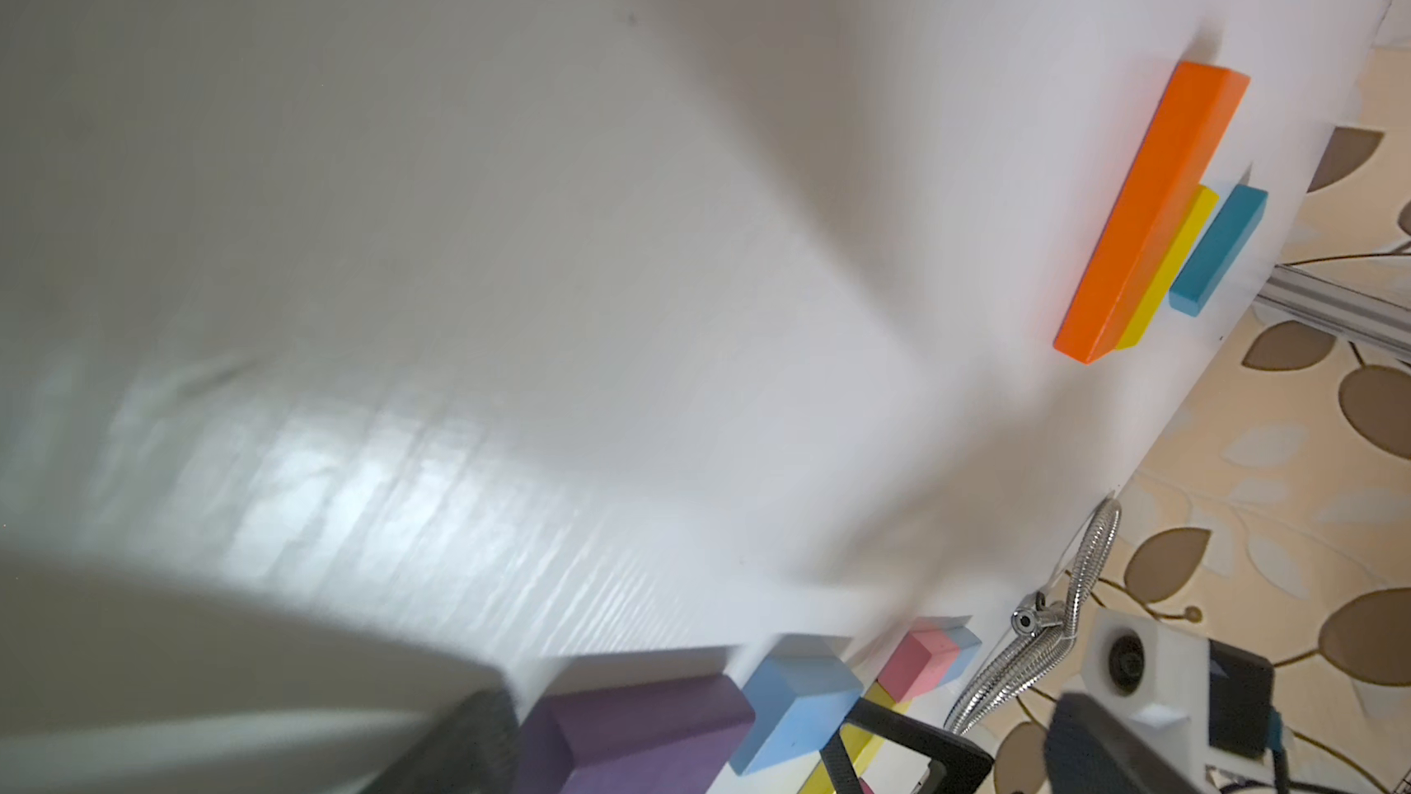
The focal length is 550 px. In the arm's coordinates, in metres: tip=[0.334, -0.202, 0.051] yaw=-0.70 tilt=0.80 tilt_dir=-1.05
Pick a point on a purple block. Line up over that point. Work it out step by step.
Purple block: at (627, 752)
Where the gripper would land: (667, 588)
Gap right in the image ≈ -0.021 m
Gap up in the image ≈ -0.015 m
Image right, in the arm's axes = (cos(yaw), sin(yaw)) = (cos(-0.70), sin(-0.70)) = (0.765, -0.644)
Image up, in the arm's axes = (-sin(yaw), cos(yaw)) = (0.644, 0.765)
Move = gap right · image right + gap up · image up = -0.021 · (0.765, -0.644) + (-0.015) · (0.644, 0.765) = (-0.026, 0.002) m
Goal = tip + move = (0.334, -0.202) + (-0.026, 0.002) = (0.308, -0.200) m
Distance to move = √((-0.026)² + 0.002²) = 0.026 m
Already lined up (within 0.02 m)? 0.026 ≥ 0.02, so no
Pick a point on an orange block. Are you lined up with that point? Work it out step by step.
Orange block: at (1204, 92)
Where the gripper would land: (667, 588)
Gap right in the image ≈ 0.185 m
Gap up in the image ≈ 0.059 m
Image right, in the arm's axes = (cos(yaw), sin(yaw)) = (cos(-0.70), sin(-0.70)) = (0.765, -0.644)
Image up, in the arm's axes = (-sin(yaw), cos(yaw)) = (0.644, 0.765)
Move = gap right · image right + gap up · image up = 0.185 · (0.765, -0.644) + 0.059 · (0.644, 0.765) = (0.180, -0.074) m
Goal = tip + move = (0.334, -0.202) + (0.180, -0.074) = (0.514, -0.276) m
Distance to move = √(0.180² + (-0.074)²) = 0.195 m
Lined up (within 0.02 m)? 0.195 ≥ 0.02, so no
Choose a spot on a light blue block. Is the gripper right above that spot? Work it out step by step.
Light blue block: at (1237, 219)
Where the gripper would land: (667, 588)
Gap right in the image ≈ 0.335 m
Gap up in the image ≈ -0.019 m (measured parallel to the ground, though from here the point appears above the landing spot)
Image right, in the arm's axes = (cos(yaw), sin(yaw)) = (cos(-0.70), sin(-0.70)) = (0.765, -0.644)
Image up, in the arm's axes = (-sin(yaw), cos(yaw)) = (0.644, 0.765)
Move = gap right · image right + gap up · image up = 0.335 · (0.765, -0.644) + (-0.019) · (0.644, 0.765) = (0.244, -0.230) m
Goal = tip + move = (0.334, -0.202) + (0.244, -0.230) = (0.578, -0.432) m
Distance to move = √(0.244² + (-0.230)²) = 0.335 m
Lined up (within 0.02 m)? 0.335 ≥ 0.02, so no
